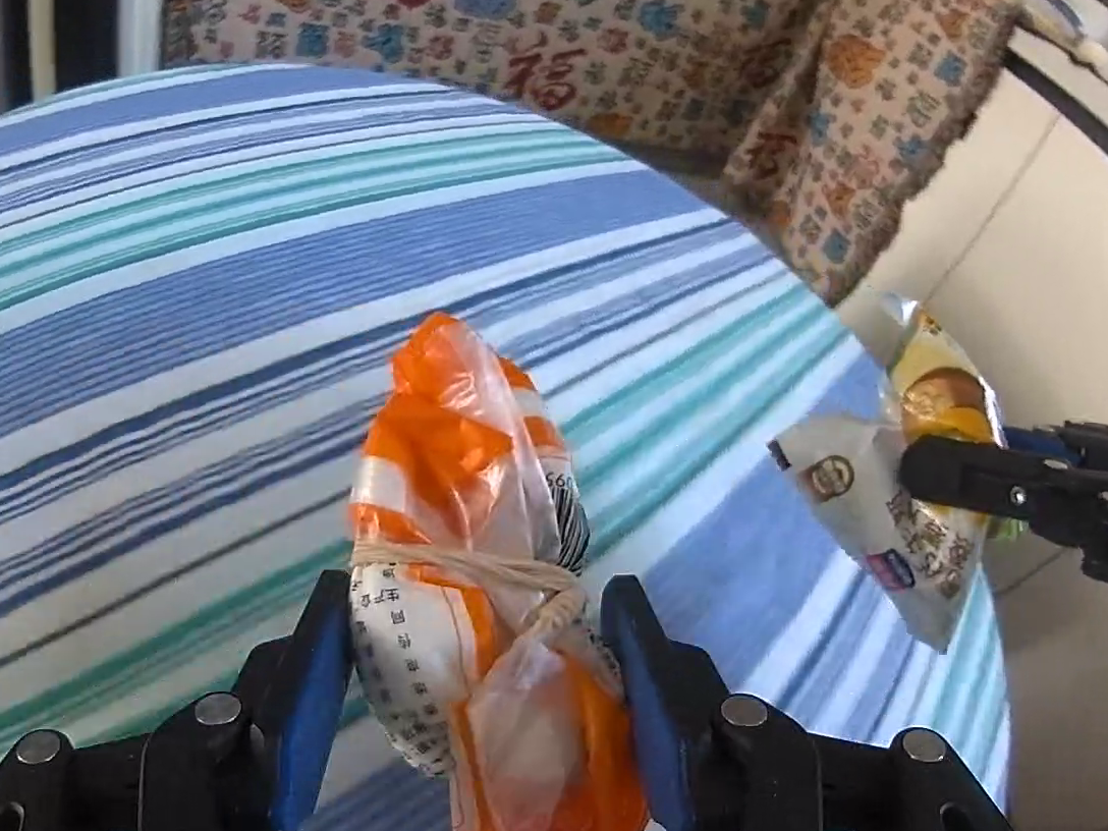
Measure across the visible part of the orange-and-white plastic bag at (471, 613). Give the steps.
True size: about 4.1 cm
Endpoints: (353, 639), (579, 590)
Apparent size = sqrt((579 - 353)^2 + (639 - 590)^2) = 231 px
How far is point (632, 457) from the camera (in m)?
0.24
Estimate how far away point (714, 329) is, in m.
0.32
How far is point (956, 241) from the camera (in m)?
0.67
